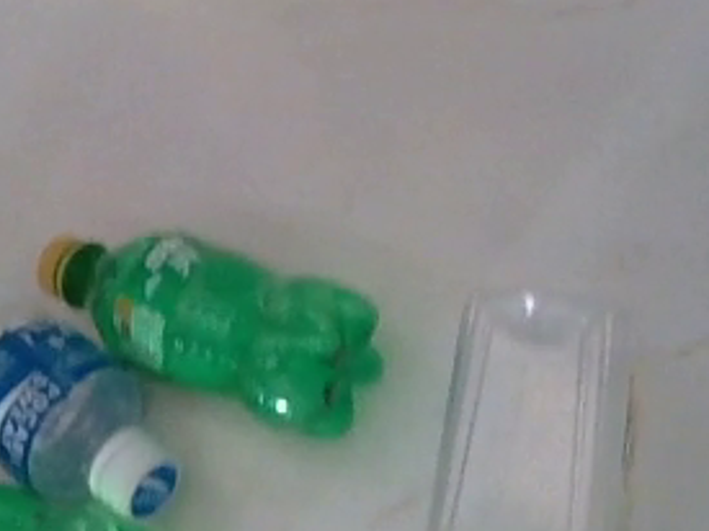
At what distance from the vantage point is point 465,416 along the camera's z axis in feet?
1.129

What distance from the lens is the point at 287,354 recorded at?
375mm

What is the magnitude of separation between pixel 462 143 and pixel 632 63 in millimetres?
81

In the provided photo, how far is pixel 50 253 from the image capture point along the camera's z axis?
1.467 feet

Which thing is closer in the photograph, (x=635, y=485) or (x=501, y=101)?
(x=635, y=485)

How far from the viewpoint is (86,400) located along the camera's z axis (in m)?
0.395

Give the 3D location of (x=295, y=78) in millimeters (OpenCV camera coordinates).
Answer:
(-30, -95, 509)

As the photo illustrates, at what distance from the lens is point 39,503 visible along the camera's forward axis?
0.391 metres

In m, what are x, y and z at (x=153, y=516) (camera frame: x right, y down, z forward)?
(-0.084, 0.104, 0.419)

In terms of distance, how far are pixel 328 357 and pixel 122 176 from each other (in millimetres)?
191

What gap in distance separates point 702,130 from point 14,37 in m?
0.393

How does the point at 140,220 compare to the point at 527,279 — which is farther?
the point at 140,220

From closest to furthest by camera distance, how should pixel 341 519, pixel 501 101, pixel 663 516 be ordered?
1. pixel 663 516
2. pixel 341 519
3. pixel 501 101

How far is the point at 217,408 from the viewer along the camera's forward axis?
1.425ft

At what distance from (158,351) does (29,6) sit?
310 mm

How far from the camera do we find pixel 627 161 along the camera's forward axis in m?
0.433

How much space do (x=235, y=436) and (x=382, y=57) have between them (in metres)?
0.198

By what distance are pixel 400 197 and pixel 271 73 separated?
0.108 meters

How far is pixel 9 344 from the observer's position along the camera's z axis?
1.327 feet

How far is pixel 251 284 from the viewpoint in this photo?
0.394 metres

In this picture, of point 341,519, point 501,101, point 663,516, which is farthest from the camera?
point 501,101

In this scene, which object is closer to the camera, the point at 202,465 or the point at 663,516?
the point at 663,516

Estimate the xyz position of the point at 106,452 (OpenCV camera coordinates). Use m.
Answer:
(-0.096, 0.072, 0.387)
